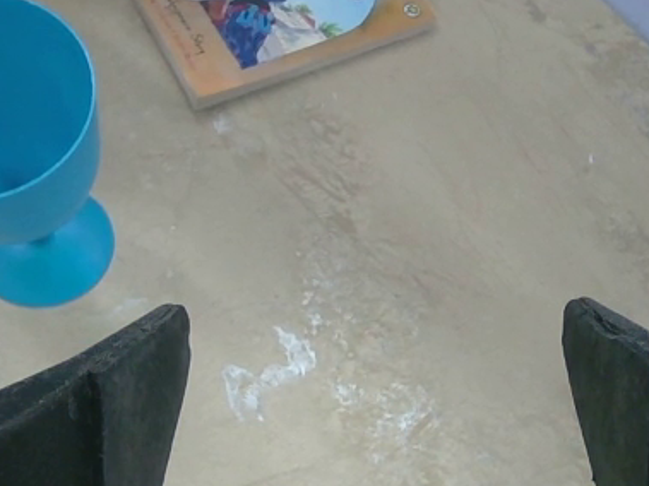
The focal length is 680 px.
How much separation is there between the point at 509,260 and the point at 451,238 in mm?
45

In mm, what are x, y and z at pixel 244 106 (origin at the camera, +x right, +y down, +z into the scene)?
(-53, -90, 451)

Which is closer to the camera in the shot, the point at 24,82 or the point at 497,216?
the point at 24,82

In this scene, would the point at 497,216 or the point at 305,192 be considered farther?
the point at 497,216

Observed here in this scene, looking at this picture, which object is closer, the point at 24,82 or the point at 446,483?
the point at 24,82

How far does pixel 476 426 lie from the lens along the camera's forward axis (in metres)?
0.42

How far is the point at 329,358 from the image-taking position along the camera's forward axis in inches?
16.12

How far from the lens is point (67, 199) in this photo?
0.26m

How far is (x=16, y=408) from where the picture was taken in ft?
0.30

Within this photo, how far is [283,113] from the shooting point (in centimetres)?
45.7

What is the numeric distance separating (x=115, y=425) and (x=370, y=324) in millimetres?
319

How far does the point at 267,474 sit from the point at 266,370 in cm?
5.8

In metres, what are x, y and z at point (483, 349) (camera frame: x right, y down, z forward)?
(0.105, 0.070, 0.436)

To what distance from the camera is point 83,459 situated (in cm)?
9.9

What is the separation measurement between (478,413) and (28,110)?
30.5cm

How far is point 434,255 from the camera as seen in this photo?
0.45 meters

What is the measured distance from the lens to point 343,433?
397 millimetres
